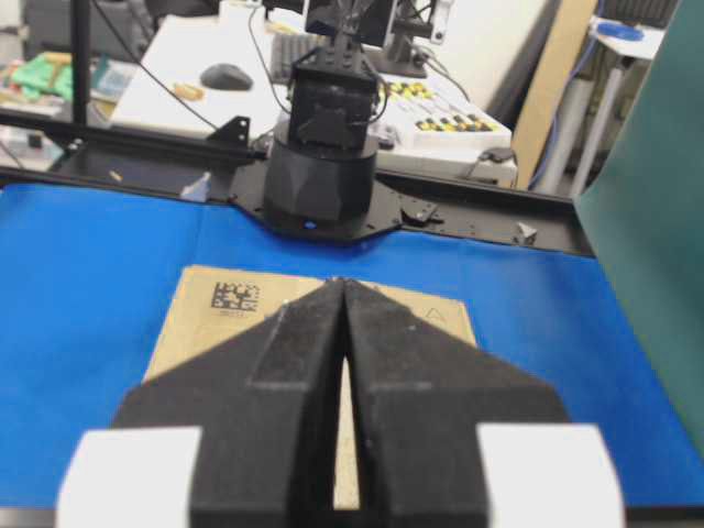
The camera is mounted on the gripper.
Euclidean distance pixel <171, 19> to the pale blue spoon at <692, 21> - not in view
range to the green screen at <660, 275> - 74.1 centimetres
